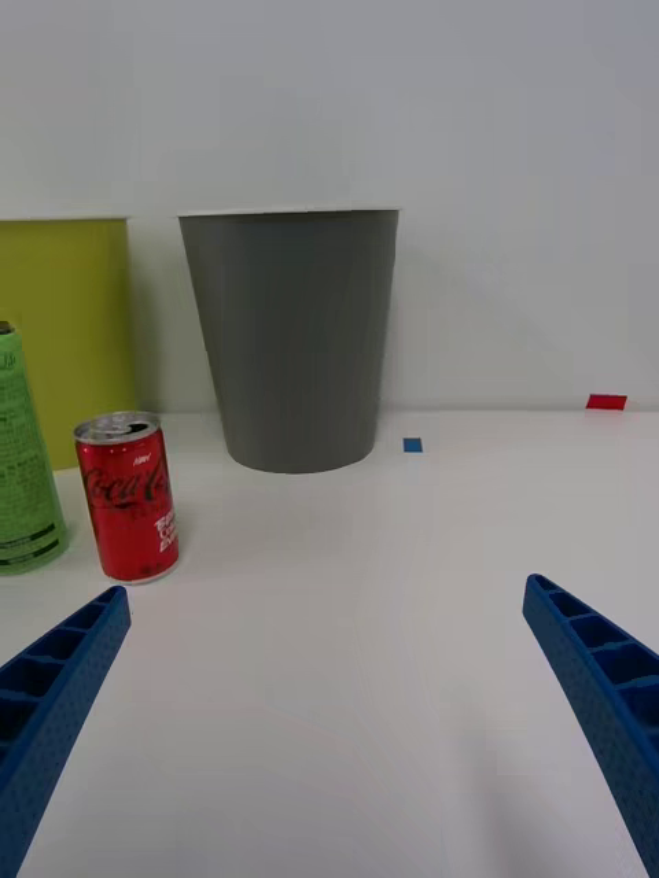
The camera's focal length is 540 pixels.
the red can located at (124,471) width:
4.9cm.
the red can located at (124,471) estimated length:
11.2cm.
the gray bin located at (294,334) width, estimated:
16.7cm.
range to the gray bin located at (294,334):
45.3cm.
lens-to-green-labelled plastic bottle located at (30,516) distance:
36.2cm.
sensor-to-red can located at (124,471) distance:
32.3cm.
